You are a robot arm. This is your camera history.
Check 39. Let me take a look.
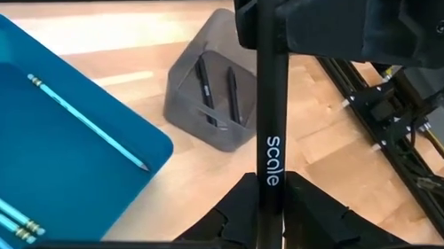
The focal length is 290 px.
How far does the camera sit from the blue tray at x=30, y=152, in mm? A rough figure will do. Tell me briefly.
Maybe 328 mm.
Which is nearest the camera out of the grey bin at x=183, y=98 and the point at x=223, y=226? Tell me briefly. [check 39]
It's the point at x=223, y=226.
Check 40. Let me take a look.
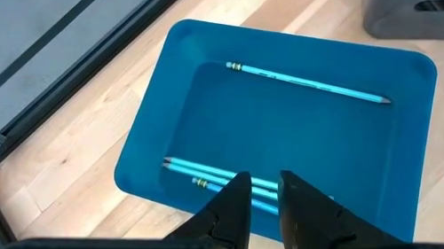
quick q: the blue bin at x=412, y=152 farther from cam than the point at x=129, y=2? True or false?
False.
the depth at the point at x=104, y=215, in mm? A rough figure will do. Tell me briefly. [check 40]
332 mm, roughly.
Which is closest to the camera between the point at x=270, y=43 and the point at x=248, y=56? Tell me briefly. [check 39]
Going with the point at x=270, y=43.
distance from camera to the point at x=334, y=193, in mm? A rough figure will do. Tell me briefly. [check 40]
Depth: 282 mm.
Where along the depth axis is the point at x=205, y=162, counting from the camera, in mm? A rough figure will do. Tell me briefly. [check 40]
Around 323 mm.
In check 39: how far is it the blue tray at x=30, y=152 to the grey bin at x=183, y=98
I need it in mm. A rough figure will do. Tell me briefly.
It comes to 180 mm.
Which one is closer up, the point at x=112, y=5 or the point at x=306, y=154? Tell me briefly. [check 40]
It's the point at x=306, y=154.
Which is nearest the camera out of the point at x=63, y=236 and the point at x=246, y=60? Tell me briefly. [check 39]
The point at x=63, y=236 is nearer.
